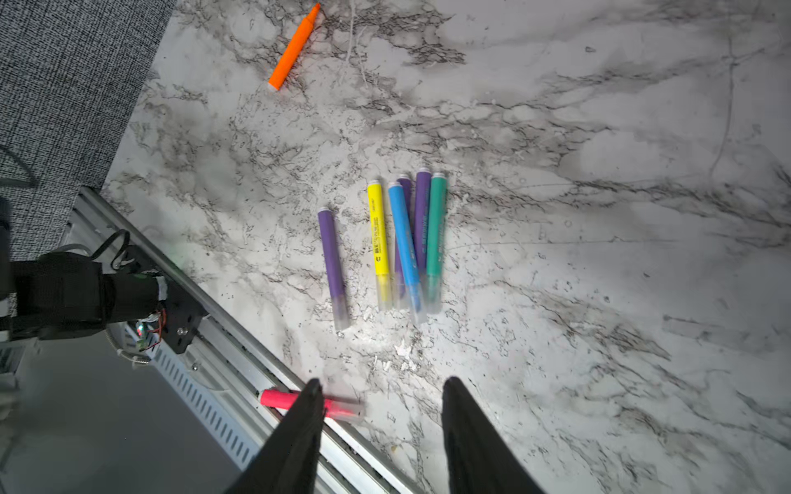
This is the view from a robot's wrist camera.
[INFO] the red pen at (x=342, y=410) distance from fingertips: 24 cm
[INFO] TCP lateral offset to the purple pen at (x=325, y=217): 7 cm left
[INFO] gripper-frame vertical shift to the orange pen at (x=306, y=26): 16 cm up
